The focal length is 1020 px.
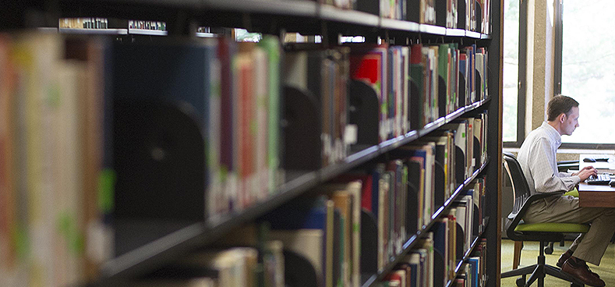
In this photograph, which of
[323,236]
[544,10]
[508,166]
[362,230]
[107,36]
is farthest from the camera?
[544,10]

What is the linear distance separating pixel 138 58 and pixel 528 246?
7.14 m

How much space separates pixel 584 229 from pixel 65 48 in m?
5.54

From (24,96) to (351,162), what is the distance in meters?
1.30

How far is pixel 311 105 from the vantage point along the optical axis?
1.92 meters

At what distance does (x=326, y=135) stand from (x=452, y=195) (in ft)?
6.48

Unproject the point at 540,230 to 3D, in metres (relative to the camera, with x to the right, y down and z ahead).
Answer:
(1.46, 0.54, 6.29)

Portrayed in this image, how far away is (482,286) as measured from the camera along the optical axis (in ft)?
16.6

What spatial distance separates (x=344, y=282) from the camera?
2.23 m

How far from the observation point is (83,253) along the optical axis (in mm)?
1080

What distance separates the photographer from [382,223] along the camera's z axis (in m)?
2.57

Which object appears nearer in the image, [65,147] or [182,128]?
[65,147]

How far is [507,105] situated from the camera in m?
8.46

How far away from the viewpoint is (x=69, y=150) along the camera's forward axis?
41.2 inches

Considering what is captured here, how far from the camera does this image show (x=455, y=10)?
13.0 feet

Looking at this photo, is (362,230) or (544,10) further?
(544,10)

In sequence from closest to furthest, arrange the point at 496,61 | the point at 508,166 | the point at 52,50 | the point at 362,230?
the point at 52,50 → the point at 362,230 → the point at 496,61 → the point at 508,166

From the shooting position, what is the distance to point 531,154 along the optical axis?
6257mm

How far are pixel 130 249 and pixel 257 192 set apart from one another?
433mm

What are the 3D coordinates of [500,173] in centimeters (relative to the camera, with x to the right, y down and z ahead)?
(98, 15, 513)

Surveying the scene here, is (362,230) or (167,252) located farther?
(362,230)

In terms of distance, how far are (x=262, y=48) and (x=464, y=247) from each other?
2.84m

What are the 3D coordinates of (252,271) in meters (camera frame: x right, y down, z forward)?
(-0.09, 0.20, 1.62)
